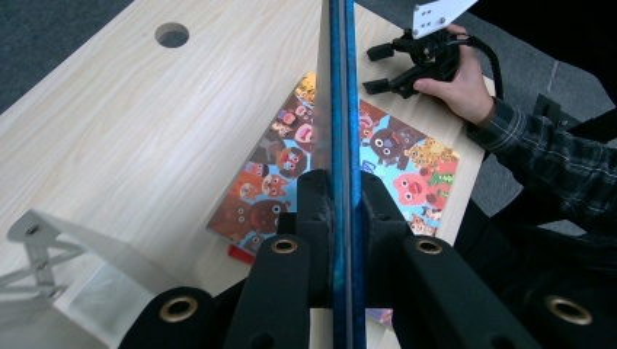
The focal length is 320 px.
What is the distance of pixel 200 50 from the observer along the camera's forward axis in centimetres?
47.9

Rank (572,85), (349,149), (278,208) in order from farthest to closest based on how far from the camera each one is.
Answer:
(572,85), (278,208), (349,149)

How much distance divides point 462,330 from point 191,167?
1.345 ft

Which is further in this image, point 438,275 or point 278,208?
point 278,208

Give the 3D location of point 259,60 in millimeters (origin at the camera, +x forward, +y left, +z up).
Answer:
(491, 76, 178)

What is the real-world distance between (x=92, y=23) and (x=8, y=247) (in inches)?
47.78

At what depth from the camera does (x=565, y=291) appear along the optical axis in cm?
44.2

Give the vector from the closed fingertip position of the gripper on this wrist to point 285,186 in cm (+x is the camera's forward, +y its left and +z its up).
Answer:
(27.9, 3.8, -0.8)

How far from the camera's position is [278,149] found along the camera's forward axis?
1.343 ft

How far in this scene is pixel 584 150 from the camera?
459 mm

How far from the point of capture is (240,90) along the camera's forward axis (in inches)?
18.40

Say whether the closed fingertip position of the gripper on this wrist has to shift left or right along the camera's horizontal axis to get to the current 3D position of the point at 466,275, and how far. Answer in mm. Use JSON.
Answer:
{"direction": "right", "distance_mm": 21}

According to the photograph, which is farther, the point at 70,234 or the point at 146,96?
the point at 146,96

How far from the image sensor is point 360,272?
7.9 cm

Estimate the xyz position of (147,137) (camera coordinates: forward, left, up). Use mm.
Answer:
(419, 214, 50)

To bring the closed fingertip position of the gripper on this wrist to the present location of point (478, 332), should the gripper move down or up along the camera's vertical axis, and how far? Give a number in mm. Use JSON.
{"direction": "down", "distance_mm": 17}

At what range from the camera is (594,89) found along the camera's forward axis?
1.60 meters

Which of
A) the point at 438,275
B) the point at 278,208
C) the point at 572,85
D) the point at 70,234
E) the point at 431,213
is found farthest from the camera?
the point at 572,85

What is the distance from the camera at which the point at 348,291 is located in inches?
3.08

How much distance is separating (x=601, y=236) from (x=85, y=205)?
706mm

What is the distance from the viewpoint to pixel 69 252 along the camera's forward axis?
291mm

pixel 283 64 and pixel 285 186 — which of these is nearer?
pixel 285 186

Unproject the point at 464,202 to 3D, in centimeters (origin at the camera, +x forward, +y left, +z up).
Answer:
(46.9, -23.3, -4.2)

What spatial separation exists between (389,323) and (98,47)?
547mm

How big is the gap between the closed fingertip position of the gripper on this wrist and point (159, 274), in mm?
275

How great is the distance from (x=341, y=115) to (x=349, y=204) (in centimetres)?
2.7

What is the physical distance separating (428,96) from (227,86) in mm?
324
